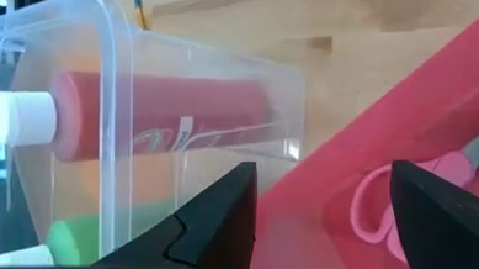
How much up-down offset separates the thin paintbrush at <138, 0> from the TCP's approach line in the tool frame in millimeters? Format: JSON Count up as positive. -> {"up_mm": 20}
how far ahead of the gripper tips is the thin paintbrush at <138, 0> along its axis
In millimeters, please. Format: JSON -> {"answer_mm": 343}
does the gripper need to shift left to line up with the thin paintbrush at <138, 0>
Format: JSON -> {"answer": true}
